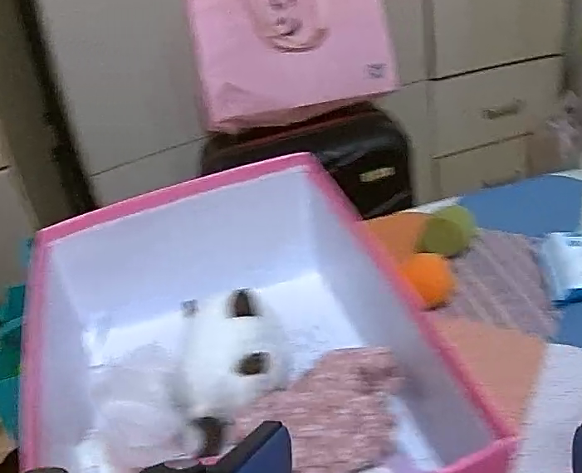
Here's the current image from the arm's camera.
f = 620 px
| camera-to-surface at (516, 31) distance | 121 cm |
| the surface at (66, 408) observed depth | 34 cm |
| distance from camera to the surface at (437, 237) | 48 cm |
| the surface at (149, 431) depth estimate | 31 cm |
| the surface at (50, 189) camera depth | 130 cm |
